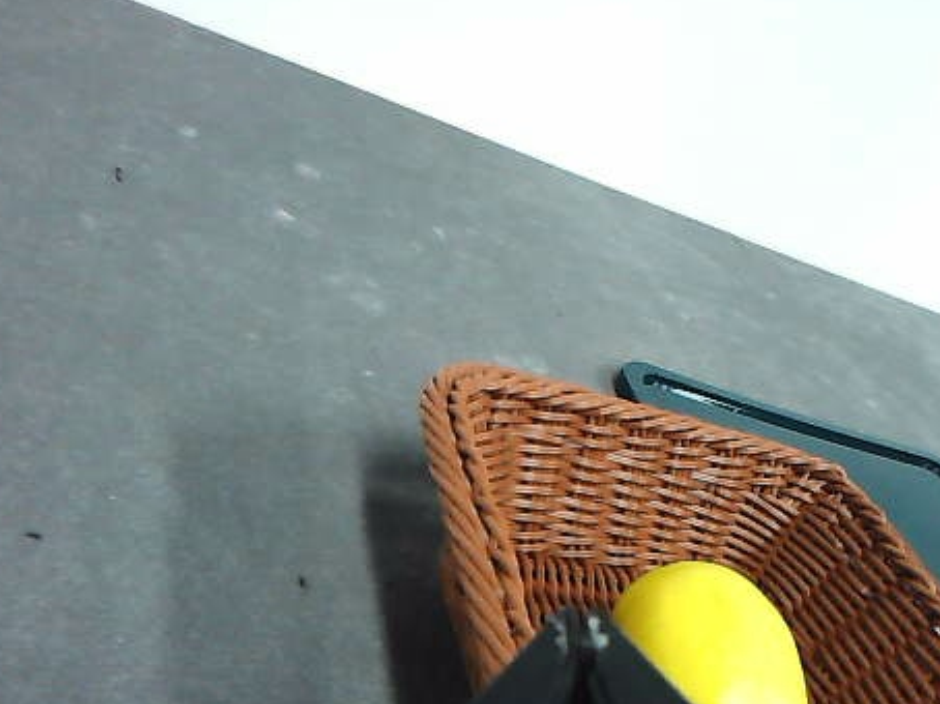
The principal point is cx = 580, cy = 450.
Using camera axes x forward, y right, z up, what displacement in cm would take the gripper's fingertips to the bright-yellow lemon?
(11.8, 3.8, -2.9)

